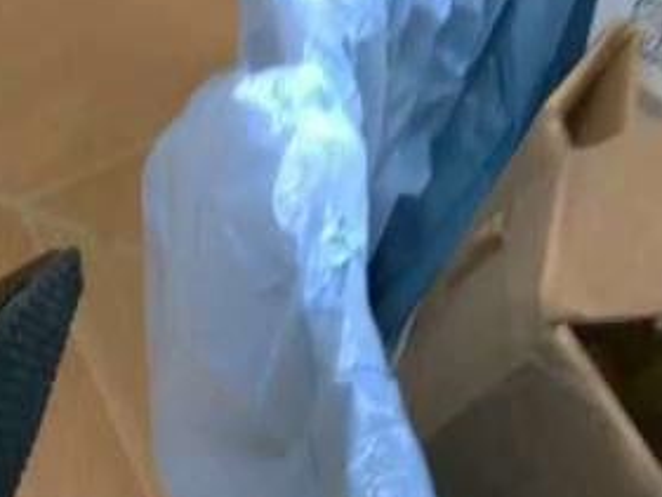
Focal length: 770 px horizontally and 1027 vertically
**Report the point-to-point distance between the surface at (x=50, y=224) and the surface at (x=130, y=302). Report lengths in inches.**
Around 1.9 inches, point to point.

**distance from camera to the surface at (x=69, y=215) in inches?**
Depth: 14.8 inches.

**Estimate depth: the surface at (x=130, y=302). Report lengths in inches.**
Its depth is about 14.6 inches.

**how far apart the surface at (x=69, y=215) and the surface at (x=74, y=180)
Report lengths in inches.**
Straight line: 0.7 inches.

